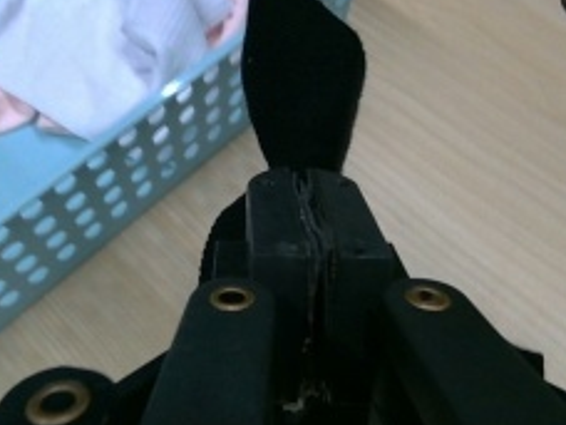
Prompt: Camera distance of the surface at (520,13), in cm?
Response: 34.5

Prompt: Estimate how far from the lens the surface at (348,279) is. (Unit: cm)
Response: 7.8

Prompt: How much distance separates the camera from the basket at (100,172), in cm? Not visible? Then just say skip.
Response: 21.0

